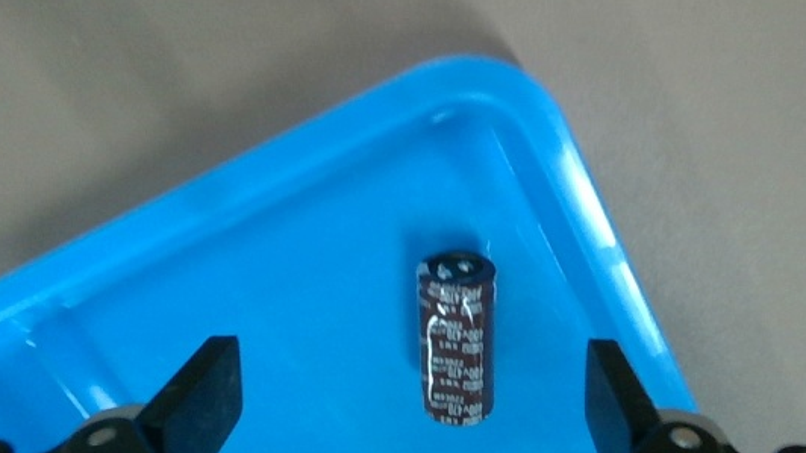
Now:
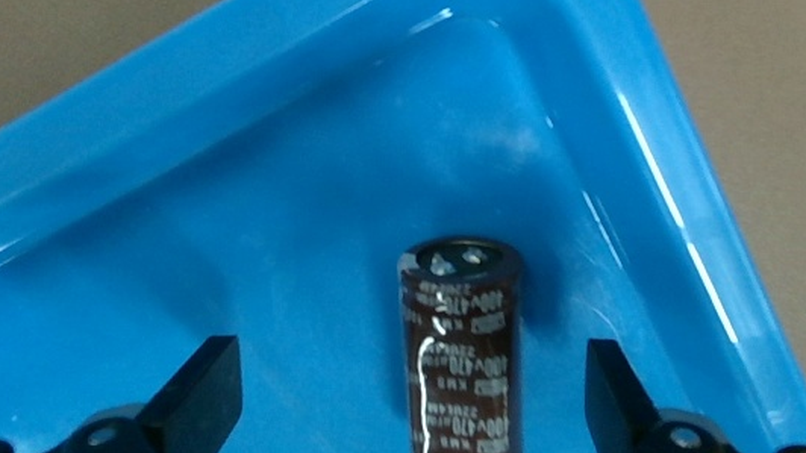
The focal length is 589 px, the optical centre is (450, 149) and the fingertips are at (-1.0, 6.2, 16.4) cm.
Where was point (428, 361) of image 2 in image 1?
[433, 331]
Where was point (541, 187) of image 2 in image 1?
[509, 220]
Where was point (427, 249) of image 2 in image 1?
[435, 260]
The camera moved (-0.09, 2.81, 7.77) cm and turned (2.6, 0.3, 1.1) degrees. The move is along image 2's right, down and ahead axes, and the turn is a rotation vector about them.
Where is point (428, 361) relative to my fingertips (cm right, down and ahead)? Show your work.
Same point in image 1: (433, 331)
Lens distortion: small
Without the rotation = (433, 331) rotated by (-2.6, -0.3, -1.1) degrees = (433, 361)
Parallax in x = 433 - 428 = 5 px, too small to triangulate
Depth by eye: about 13.4 cm
Right of the camera = (x - centre x) * depth / focal length = (428 - 450) * 13.4 / 589 = -0.5 cm
Down from the camera = (y - centre y) * depth / focal length = (361 - 149) * 13.4 / 589 = 4.8 cm
From the fingertips = (right, down, depth) - fingertips = (-0.5, 4.8, 13.4) - (-1.0, 6.2, 16.4) = (0.5, -1.4, -3.0) cm
Would the fingertips close on that exact spot? maybe
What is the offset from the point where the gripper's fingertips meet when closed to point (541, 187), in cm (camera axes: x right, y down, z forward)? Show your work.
Same point in image 1: (509, 220)
Lens distortion: small
Without the rotation = (509, 220) rotated by (-2.6, -0.3, -1.1) degrees = (508, 246)
Parallax in y = 246 - 187 = 59 px
Pixels from centre = 246 - 149 = 97 px
Depth = (focal length * move down - pixels from centre * move ahead) / parallax = (589 * 2.81 - 97 * 7.77) / 59 = (1655.09 - 753.69) / 59 = 901.4 / 59 = 15.3 cm
Right of the camera = (x - centre x) * depth / focal length = (541 - 450) * 15.3 / 589 = 2.4 cm
Down from the camera = (y - centre y) * depth / focal length = (187 - 149) * 15.3 / 589 = 1.0 cm
From the fingertips = (right, down, depth) - fingertips = (2.4, 1.0, 15.3) - (-1.0, 6.2, 16.4) = (3.4, -5.2, -1.1) cm
Would the fingertips close on that exact spot? no
